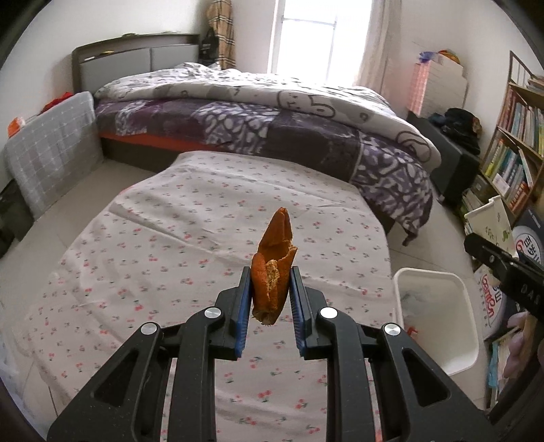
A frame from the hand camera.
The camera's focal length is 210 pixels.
Input: Tell which is farther away: pixel [334, 65] or pixel [377, 191]. Tell me briefly.
Output: Between pixel [377, 191] and pixel [334, 65], the one that lies farther from the camera is pixel [334, 65].
Input: Tell me: pixel [359, 205] or pixel [303, 158], which is nearer the camera? Tell me briefly.
Output: Comparing pixel [359, 205] and pixel [303, 158], the smaller distance from the camera belongs to pixel [359, 205].
Input: How much farther from the camera is pixel [287, 131] than pixel [343, 224]? Tell me briefly.
Output: How much farther pixel [287, 131] is than pixel [343, 224] from the camera: 15.9 cm.
Input: Q: distance between pixel [359, 205] and pixel [303, 158]? Tell me briefly.
Output: Going straight from pixel [359, 205] to pixel [303, 158] covers 22.0 cm.
Input: Measure pixel [343, 224] to pixel [377, 191], straight line. Tell me briefly.
Output: Measured in 3D, the distance from pixel [343, 224] to pixel [377, 191] is 23.1 cm.
Input: Along the viewing direction, how far away is pixel [350, 237]? Tell me briefly.
Output: Seen from the camera, pixel [350, 237] lies at a depth of 38.2 cm.
